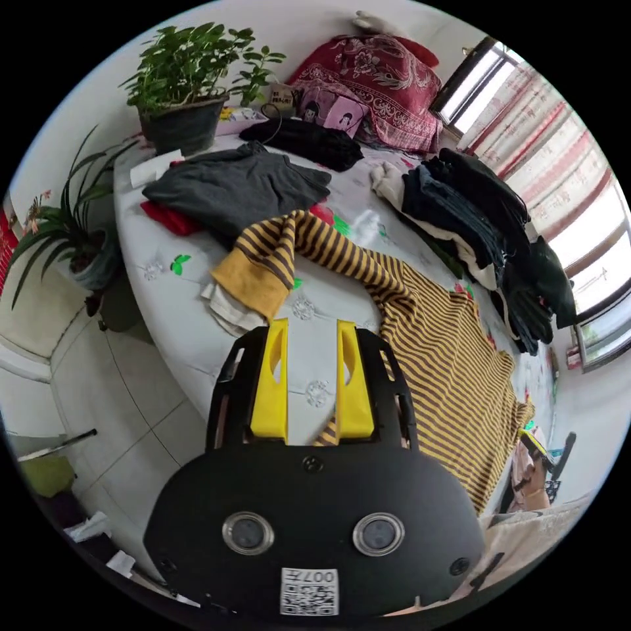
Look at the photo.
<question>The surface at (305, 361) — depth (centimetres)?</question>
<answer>Depth: 25.8 cm.</answer>
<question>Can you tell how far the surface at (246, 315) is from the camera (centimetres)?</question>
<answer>It's roughly 23.2 cm from the lens.</answer>
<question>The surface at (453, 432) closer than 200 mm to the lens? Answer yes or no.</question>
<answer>no</answer>
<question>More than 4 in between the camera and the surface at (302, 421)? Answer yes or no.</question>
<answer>yes</answer>
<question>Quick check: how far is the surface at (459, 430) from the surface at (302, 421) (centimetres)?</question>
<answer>Close to 36.1 cm.</answer>
